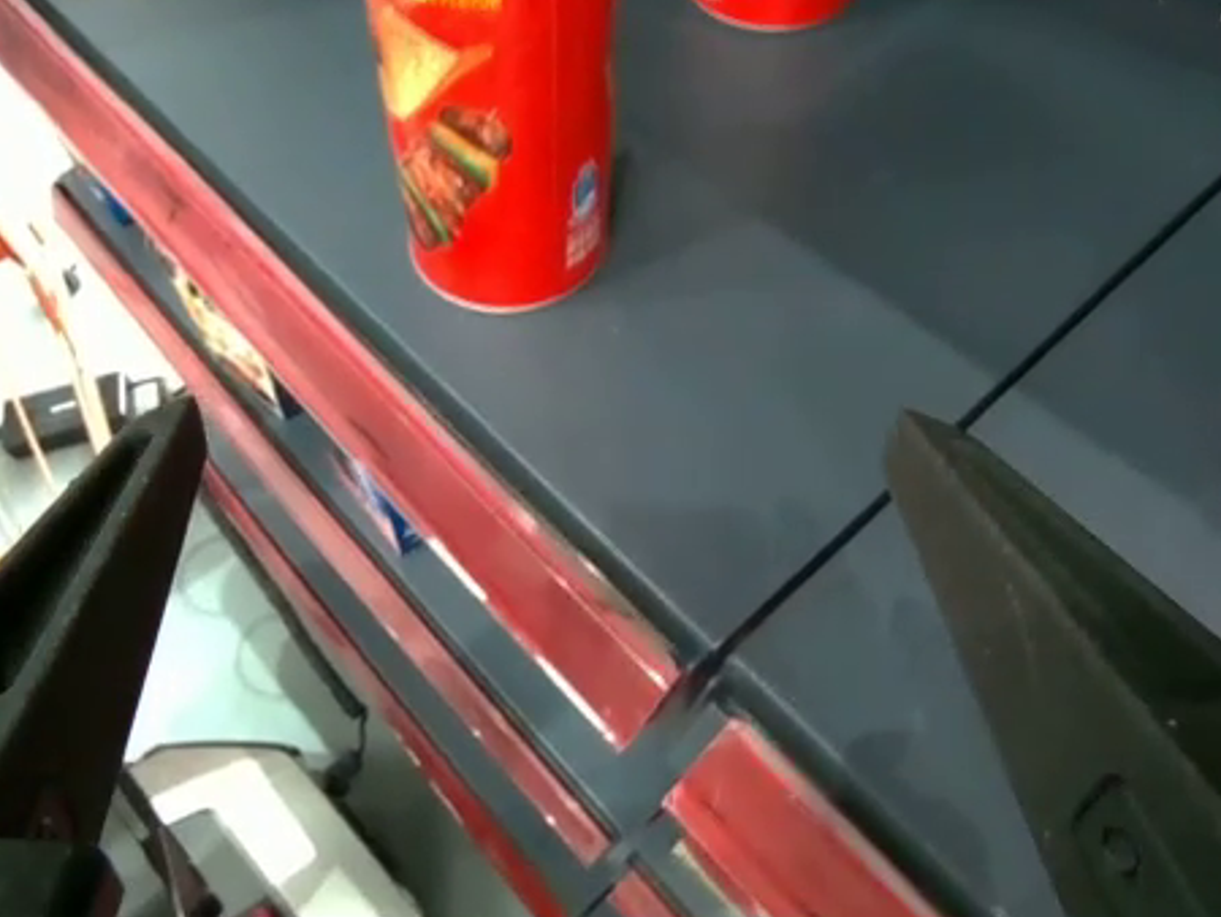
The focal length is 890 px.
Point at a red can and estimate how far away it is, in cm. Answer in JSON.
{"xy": [495, 36], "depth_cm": 20.3}
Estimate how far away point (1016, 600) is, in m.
0.092
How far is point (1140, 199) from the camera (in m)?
0.302
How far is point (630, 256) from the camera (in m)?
0.305
